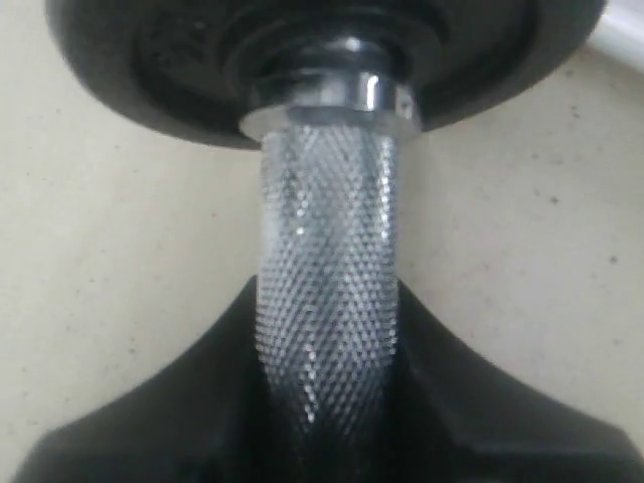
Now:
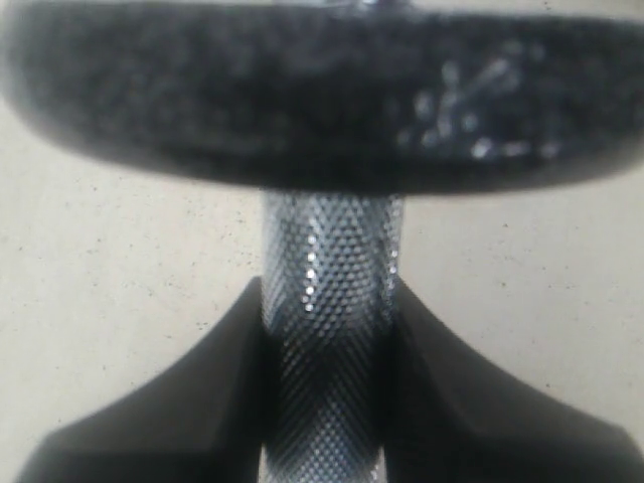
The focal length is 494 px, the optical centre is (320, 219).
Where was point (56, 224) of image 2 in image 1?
out of view
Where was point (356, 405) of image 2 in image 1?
moved
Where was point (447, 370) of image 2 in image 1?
on the gripper
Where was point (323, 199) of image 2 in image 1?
moved
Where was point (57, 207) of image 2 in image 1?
out of view
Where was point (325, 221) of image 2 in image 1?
moved
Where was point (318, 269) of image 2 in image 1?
moved
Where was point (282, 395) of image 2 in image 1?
moved
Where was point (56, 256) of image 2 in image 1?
out of view
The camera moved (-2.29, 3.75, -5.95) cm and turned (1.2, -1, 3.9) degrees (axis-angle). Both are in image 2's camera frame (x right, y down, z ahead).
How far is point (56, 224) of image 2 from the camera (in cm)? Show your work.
Match in image 1: out of view, so can't triangulate
Depth ≈ 24.0 cm
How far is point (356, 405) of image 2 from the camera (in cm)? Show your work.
Match in image 1: it moved, so can't triangulate
Depth ≈ 9.3 cm
